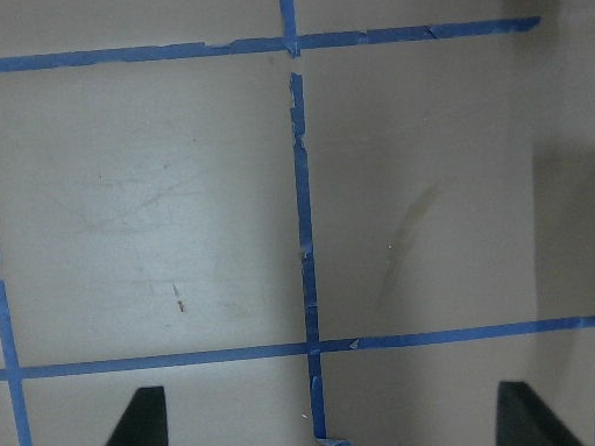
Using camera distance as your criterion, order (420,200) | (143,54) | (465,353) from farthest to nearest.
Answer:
(465,353)
(420,200)
(143,54)

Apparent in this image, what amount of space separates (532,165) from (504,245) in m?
0.065

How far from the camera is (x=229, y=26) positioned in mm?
383

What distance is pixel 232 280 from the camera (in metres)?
0.424

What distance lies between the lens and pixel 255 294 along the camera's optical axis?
16.82 inches

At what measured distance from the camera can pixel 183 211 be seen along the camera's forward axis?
1.344ft

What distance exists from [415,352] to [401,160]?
0.158 m

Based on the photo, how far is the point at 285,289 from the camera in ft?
1.405

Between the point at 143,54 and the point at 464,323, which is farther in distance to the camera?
the point at 464,323

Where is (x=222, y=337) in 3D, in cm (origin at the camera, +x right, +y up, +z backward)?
(-6.0, -9.1, -43.3)

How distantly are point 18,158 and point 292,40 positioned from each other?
22.0 centimetres

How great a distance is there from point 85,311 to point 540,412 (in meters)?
0.369

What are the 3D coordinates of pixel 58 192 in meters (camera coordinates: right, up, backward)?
(-0.179, 0.023, -0.401)

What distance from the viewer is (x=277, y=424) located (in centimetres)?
45.2

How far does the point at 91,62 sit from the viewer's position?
382 millimetres

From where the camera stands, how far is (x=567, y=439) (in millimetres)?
117

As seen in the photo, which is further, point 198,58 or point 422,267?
point 422,267

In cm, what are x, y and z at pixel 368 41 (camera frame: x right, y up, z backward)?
(5.2, 13.3, -39.2)

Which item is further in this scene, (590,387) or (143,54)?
(590,387)

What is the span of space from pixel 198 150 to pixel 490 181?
0.225 metres

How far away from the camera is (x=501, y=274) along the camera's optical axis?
17.17 inches

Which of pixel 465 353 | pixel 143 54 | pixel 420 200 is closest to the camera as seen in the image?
pixel 143 54

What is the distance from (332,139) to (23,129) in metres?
0.227
